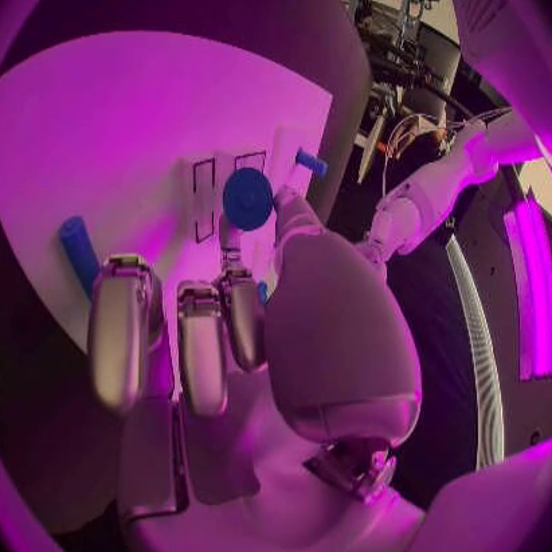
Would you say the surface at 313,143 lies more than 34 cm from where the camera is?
Nope
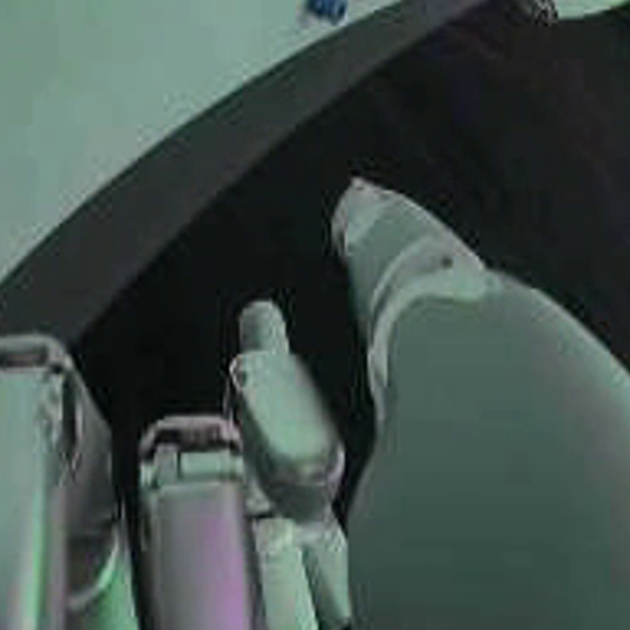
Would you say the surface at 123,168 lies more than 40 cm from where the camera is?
Nope
